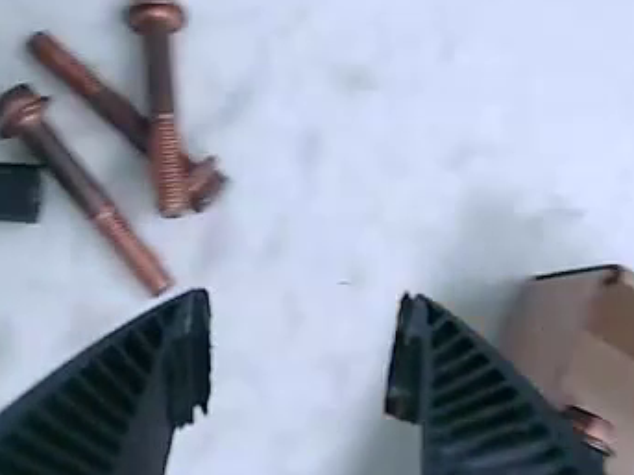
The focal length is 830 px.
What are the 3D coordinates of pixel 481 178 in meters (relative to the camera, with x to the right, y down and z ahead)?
(0.057, -0.021, 0.294)

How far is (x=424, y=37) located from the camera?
0.965ft

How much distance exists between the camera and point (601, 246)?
0.993ft

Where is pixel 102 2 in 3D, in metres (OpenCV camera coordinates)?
(-0.070, -0.076, 0.263)

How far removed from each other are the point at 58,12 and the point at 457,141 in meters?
0.141

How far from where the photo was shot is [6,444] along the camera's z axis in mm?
94

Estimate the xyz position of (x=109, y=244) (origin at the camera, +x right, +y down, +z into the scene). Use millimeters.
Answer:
(-64, 2, 255)

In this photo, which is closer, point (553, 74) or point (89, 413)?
point (89, 413)

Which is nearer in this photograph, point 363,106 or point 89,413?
point 89,413

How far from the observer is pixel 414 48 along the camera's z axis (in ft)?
0.960

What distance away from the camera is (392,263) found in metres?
0.280

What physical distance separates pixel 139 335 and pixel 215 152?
0.156 meters

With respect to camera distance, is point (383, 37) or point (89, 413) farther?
point (383, 37)

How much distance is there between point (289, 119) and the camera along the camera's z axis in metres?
0.276

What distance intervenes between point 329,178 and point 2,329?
11.3 cm

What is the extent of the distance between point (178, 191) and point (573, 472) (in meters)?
0.177

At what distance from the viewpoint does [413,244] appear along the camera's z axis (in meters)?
0.283

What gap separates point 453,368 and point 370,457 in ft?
0.553

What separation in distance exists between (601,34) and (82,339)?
217 mm

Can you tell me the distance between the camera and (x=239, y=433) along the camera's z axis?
0.861ft

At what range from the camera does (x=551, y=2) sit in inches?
12.25
